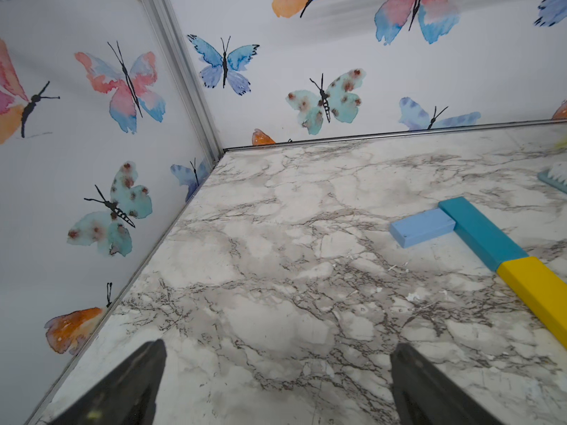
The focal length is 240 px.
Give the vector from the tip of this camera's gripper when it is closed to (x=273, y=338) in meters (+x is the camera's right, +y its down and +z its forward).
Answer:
(-0.006, 0.064, 0.138)

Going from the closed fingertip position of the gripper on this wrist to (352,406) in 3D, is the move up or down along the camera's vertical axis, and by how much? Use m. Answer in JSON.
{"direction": "down", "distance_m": 0.089}

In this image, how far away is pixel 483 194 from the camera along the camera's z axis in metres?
0.315

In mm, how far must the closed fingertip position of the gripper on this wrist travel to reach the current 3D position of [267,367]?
145

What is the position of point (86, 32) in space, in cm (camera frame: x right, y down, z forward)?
(-28.8, -24.5, 33.9)

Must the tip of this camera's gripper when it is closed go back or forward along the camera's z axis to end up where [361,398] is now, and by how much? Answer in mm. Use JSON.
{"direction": "forward", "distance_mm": 93}

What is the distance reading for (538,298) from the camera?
0.667 ft

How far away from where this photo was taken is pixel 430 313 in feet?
0.735

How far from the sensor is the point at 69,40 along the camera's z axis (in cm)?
31.9

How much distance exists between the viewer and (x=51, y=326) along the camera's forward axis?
0.295 m

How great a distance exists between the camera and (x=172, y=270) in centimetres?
31.9

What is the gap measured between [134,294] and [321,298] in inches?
9.40

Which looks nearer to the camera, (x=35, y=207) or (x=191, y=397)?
(x=191, y=397)

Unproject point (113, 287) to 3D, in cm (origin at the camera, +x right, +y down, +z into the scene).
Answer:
(-26.9, 11.1, 36.5)

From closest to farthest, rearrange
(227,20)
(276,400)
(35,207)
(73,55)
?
(276,400) < (35,207) < (73,55) < (227,20)

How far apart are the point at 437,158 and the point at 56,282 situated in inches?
22.59

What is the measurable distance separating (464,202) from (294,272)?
213mm

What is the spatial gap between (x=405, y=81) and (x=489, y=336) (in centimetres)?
39.6

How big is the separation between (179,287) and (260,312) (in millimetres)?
117

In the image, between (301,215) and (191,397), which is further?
(301,215)

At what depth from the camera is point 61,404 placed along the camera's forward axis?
0.720ft

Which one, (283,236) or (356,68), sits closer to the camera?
(283,236)

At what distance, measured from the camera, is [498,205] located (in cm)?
30.0

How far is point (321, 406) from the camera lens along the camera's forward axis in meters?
0.188

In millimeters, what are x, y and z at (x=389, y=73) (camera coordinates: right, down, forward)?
(187, -231, 437)

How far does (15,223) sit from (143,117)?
0.249 m

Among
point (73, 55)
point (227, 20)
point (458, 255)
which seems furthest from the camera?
point (227, 20)
